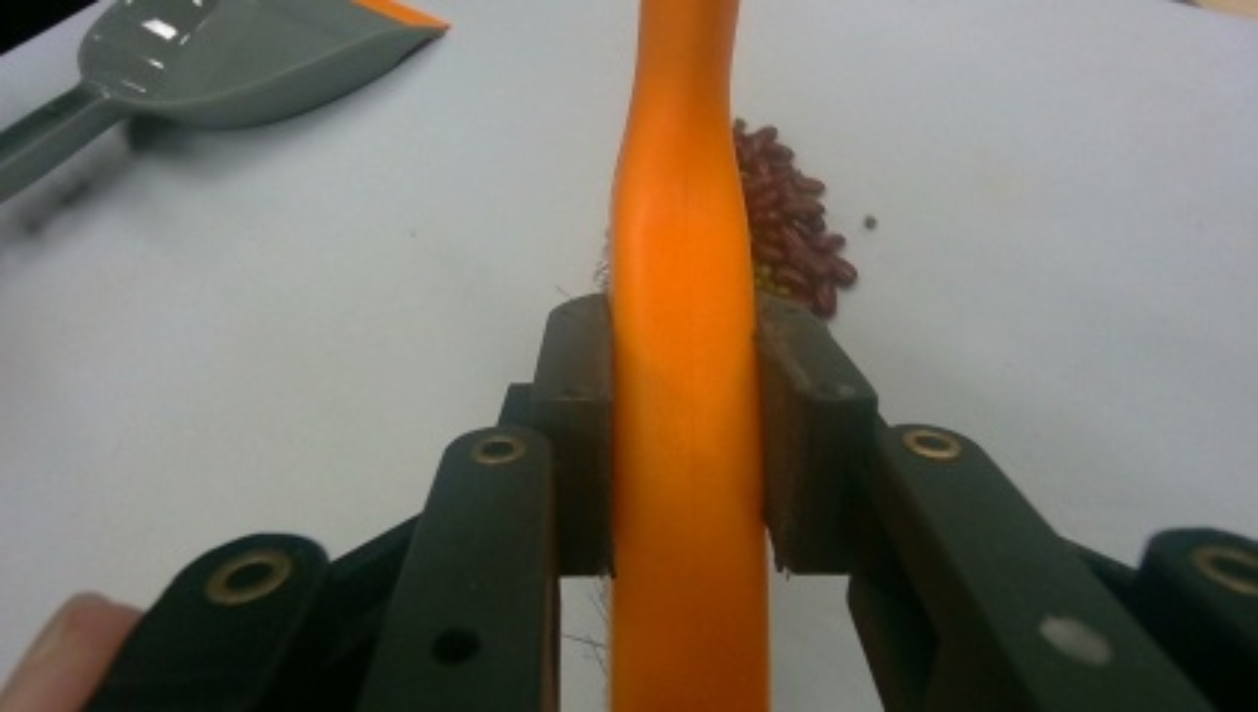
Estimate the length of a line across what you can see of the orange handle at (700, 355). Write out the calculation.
Physical size ≈ 1.9 cm
Endpoints: (615, 355), (755, 355)
Apparent size = 755 - 615 = 140 px
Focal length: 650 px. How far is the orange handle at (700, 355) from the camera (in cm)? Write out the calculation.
Distance from the camera = focal length * physical size / apparent size = 650 * 1.9 / 140 = 8.8 cm
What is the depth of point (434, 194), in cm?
29.1
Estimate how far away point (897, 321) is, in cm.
22.1
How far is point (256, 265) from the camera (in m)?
0.287
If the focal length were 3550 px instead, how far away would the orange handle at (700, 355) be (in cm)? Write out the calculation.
Distance from the camera = focal length * physical size / apparent size = 3550 * 1.9 / 140 = 48.2 cm
